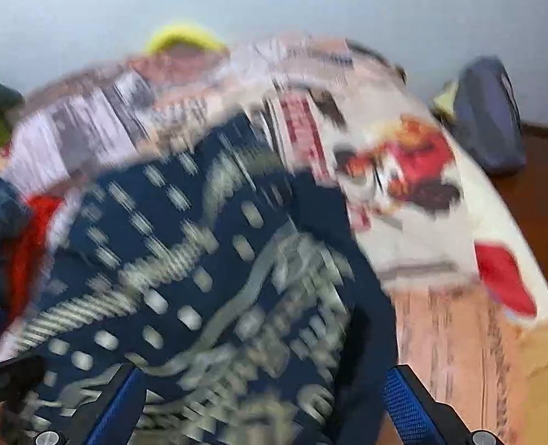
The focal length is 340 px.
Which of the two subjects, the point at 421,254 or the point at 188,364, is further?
the point at 421,254

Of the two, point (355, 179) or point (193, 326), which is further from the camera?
point (355, 179)

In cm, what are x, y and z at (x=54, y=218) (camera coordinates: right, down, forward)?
(-30.1, -1.8, 39.8)

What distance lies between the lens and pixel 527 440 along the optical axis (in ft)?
0.451

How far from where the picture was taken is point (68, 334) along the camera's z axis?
0.144 meters

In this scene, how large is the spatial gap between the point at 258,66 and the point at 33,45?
4.224ft

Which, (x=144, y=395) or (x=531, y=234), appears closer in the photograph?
(x=144, y=395)

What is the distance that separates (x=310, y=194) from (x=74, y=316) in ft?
0.553

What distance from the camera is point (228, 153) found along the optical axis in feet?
0.655

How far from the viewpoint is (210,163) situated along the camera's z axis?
203mm

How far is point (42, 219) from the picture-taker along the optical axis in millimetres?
385

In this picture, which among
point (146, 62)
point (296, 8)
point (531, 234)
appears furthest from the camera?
point (296, 8)

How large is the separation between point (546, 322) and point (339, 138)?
0.309 meters

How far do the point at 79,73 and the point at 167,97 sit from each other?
8.75 inches

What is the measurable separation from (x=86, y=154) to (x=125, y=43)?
0.997 m

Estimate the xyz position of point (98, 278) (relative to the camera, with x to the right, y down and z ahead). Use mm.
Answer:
(-96, 28, 166)

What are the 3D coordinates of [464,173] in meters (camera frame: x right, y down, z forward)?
(0.240, -0.071, 0.380)

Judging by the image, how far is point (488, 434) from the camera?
6.1 cm

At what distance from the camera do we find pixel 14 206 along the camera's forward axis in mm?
323

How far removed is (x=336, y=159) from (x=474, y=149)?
1.002 meters

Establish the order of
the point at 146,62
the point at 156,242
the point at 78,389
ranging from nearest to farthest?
the point at 78,389, the point at 156,242, the point at 146,62

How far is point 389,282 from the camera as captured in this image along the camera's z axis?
247mm

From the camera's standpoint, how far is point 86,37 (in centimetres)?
111.3
